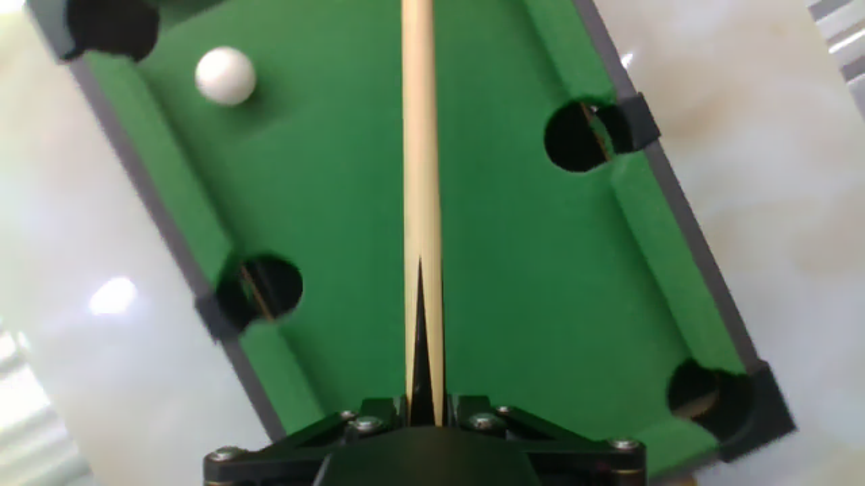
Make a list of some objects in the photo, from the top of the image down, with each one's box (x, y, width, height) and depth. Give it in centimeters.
green mini pool table: [30, 0, 763, 478], 30.8 cm
white cue ball: [195, 47, 62, 60], 27.6 cm

